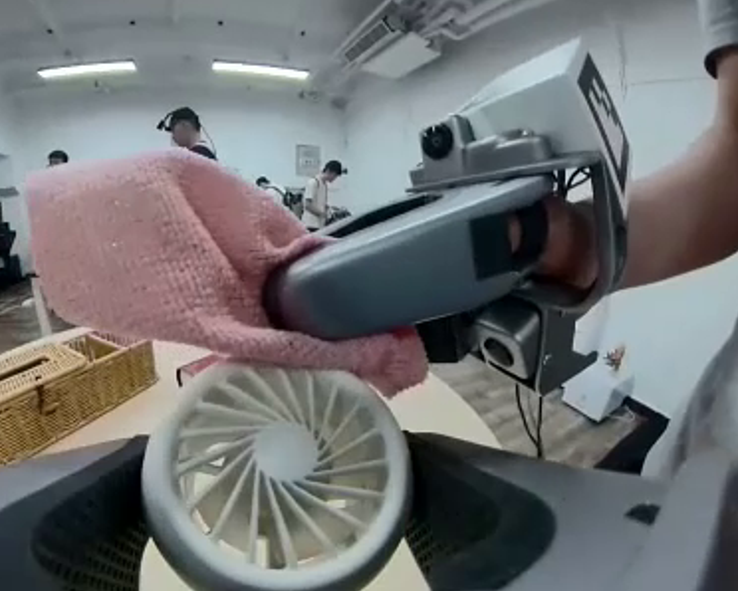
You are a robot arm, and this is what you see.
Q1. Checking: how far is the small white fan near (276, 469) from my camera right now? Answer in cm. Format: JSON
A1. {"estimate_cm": 8.3}

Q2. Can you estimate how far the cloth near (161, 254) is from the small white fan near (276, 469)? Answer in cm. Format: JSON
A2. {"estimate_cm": 7.3}

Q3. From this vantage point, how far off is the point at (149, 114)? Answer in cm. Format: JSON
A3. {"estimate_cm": 325.5}

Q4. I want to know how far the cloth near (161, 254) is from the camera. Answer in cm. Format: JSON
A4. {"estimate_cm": 5.8}

